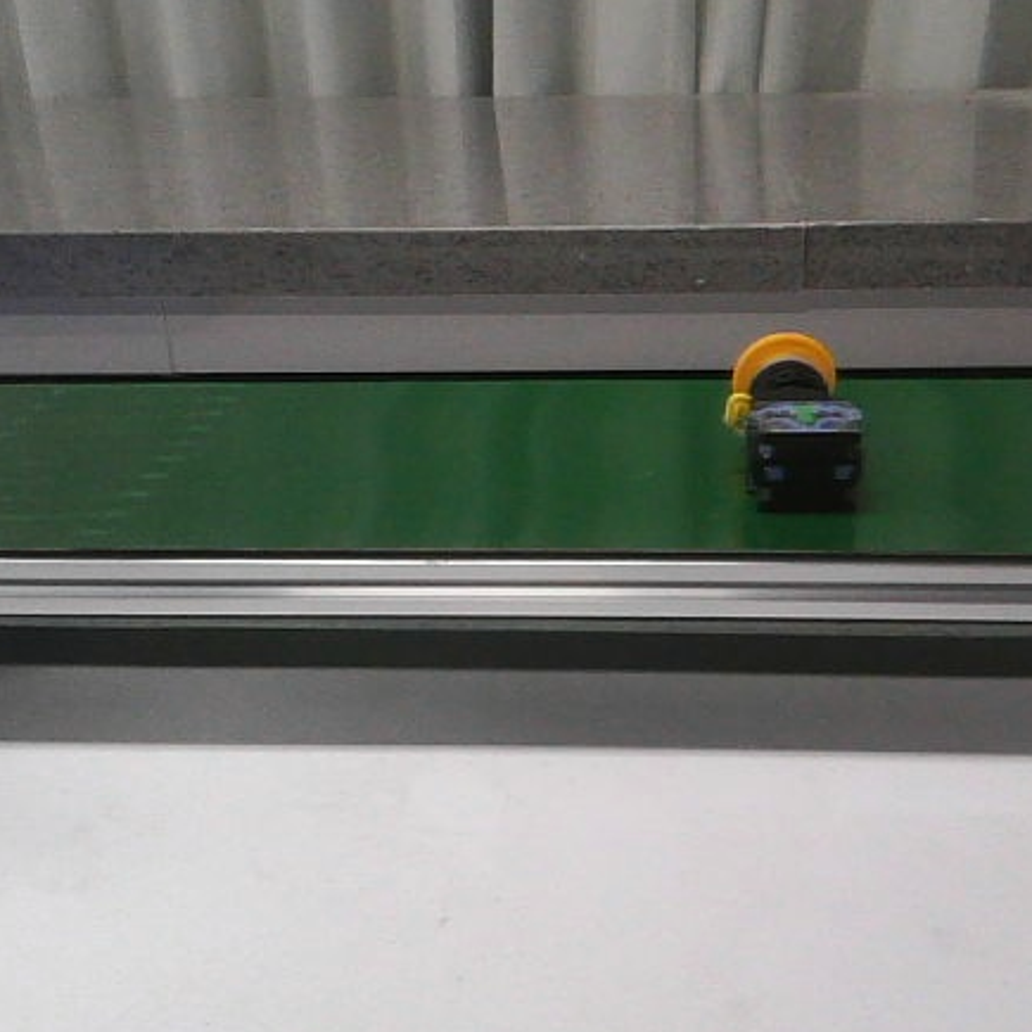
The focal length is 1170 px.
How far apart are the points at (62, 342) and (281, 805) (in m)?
0.458
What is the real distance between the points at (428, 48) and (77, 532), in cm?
103.9
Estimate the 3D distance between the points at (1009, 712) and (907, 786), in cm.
5.7
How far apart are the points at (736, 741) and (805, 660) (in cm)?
5.3
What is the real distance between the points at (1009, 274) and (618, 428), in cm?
31.0
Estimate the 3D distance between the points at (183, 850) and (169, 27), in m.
1.182
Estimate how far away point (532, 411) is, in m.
0.465
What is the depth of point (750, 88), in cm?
120.8
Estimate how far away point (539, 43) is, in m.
1.220
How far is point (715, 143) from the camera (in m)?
1.256
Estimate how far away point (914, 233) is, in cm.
63.9
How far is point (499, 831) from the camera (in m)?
0.344
